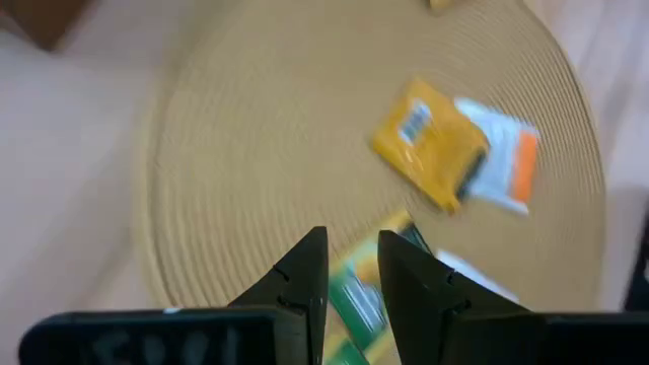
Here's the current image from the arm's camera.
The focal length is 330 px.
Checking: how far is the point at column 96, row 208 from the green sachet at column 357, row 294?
151 millimeters
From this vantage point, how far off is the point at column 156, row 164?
173 millimeters
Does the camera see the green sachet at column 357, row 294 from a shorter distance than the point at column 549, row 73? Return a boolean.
true
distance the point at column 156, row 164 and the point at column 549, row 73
309 millimeters
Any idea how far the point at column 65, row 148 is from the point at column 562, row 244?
348 millimeters
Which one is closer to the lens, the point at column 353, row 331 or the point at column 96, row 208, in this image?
the point at column 96, row 208
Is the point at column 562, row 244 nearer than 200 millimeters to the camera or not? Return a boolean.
false
